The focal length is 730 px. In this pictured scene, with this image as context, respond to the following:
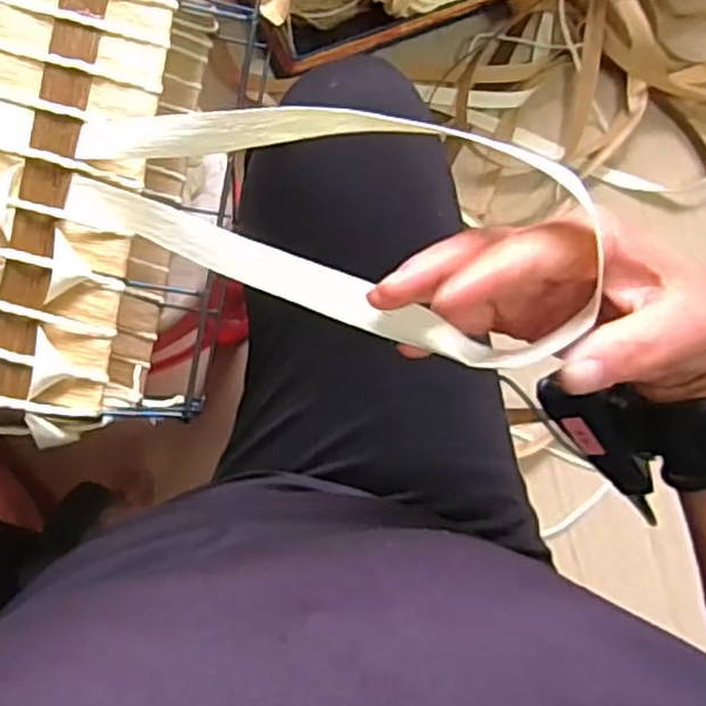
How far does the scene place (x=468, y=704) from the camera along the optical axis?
248mm

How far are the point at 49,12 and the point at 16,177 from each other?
0.09 m

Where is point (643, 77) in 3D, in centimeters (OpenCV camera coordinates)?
(35.5, -35.9, 98.9)

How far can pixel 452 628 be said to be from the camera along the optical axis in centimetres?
27.0

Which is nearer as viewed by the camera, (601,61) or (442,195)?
(442,195)

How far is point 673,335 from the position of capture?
12.09 inches

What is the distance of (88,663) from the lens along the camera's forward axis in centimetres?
25.6

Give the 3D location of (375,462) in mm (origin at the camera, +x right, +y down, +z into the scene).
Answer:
(8, 67, 504)

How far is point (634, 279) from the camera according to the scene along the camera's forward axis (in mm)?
328

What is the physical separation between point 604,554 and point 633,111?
554 millimetres

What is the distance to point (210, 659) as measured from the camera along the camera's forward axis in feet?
0.84

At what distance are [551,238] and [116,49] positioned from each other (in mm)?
242

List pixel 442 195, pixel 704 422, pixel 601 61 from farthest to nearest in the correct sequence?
pixel 601 61
pixel 442 195
pixel 704 422

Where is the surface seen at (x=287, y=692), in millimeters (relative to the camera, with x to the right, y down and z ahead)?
(-24, 104, 246)

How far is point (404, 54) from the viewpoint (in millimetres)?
973

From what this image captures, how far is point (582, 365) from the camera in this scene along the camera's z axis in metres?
0.30

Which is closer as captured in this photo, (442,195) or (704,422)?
(704,422)

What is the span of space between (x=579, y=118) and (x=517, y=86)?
88 millimetres

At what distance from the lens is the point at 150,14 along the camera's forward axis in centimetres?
37.2

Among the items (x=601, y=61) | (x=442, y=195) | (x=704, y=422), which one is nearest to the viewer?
(x=704, y=422)

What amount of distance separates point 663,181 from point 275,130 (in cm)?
84.6

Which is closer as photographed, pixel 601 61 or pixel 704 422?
pixel 704 422

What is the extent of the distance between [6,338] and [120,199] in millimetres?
93
